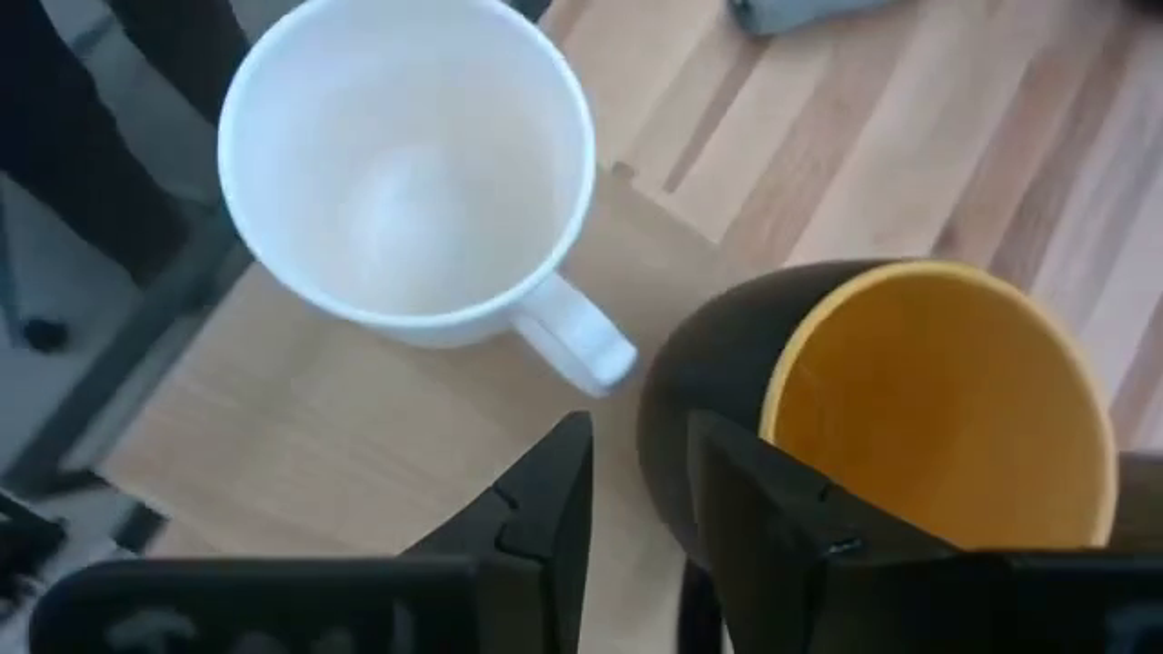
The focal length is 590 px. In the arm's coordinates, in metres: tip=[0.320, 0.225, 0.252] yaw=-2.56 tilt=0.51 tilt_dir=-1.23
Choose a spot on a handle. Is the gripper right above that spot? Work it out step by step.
Handle: pixel (564, 326)
Where the gripper would land: (546, 413)
Error right in the image ~ -0.011 m (as if seen from straight overhead; perspective puts the point's pixel right of the landing spot)
Error up in the image ~ 0.025 m
Image right, in the arm's axes = (cos(yaw), sin(yaw)) = (cos(-2.56), sin(-2.56)) = (-0.836, -0.549)
Image up, in the arm's axes = (-sin(yaw), cos(yaw)) = (0.549, -0.836)
Move = error right * image right + error up * image up = -0.011 * (-0.836, -0.549) + 0.025 * (0.549, -0.836) = (0.023, -0.015) m
Target = tip + move = (0.320, 0.225) + (0.023, -0.015) = (0.343, 0.210) m
Distance to move = sqrt(0.023**2 + (-0.015)**2) = 0.027 m
Lined up (within 0.02 m)? 0.027 >= 0.02, so no
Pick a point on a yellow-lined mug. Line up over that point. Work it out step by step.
Yellow-lined mug: pixel (958, 409)
Where the gripper would land: (546, 413)
Error right in the image ~ 0.106 m
Error up in the image ~ 0.003 m
Image right, in the arm's axes = (cos(yaw), sin(yaw)) = (cos(-2.56), sin(-2.56)) = (-0.836, -0.549)
Image up, in the arm's axes = (-sin(yaw), cos(yaw)) = (0.549, -0.836)
Move = error right * image right + error up * image up = 0.106 * (-0.836, -0.549) + 0.003 * (0.549, -0.836) = (-0.087, -0.061) m
Target = tip + move = (0.320, 0.225) + (-0.087, -0.061) = (0.233, 0.164) m
Distance to move = sqrt((-0.087)**2 + (-0.061)**2) = 0.106 m
Lined up before moving (within 0.02 m)? 0.106 >= 0.02, so no
